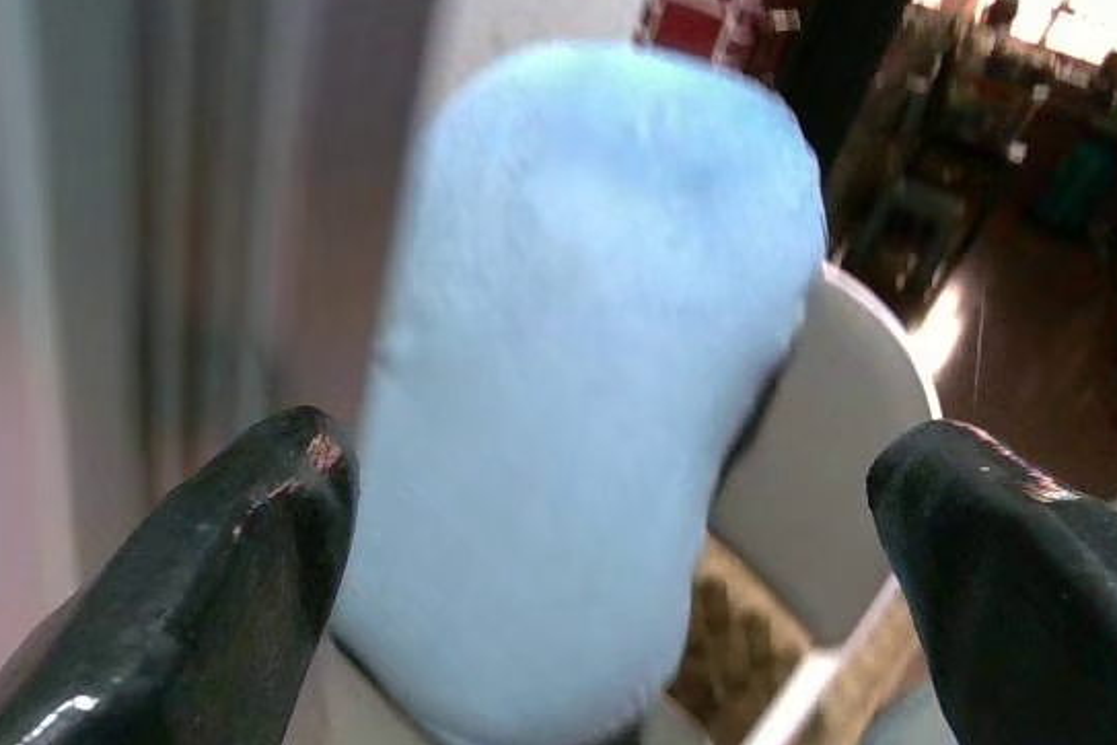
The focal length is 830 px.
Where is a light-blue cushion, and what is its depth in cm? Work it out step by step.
Location: (587, 379)
Edges: (430, 735), (673, 54)
Apparent size = √((673 - 430)² + (735 - 54)²) = 723 px
Physical size ≈ 47.4 cm
Depth = focal length · physical size / apparent size = 830 · 47.4 / 723 = 54.4 cm
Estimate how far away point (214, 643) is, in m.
0.064
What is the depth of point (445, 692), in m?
0.545
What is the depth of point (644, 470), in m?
0.498
